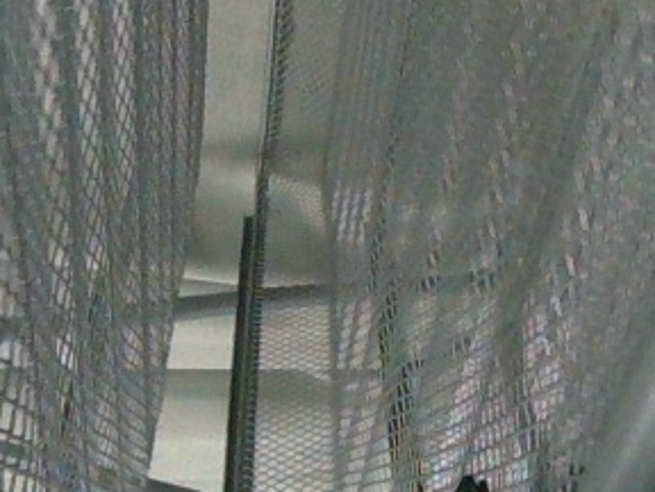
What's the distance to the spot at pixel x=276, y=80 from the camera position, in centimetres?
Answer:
39.2
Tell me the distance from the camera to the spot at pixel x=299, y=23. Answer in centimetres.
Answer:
36.7
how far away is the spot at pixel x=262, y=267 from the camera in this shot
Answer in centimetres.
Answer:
41.4
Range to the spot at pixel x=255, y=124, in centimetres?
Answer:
41.2
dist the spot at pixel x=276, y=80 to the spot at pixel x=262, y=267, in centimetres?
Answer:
8.3
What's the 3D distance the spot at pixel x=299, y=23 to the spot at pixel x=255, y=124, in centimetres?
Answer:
6.0
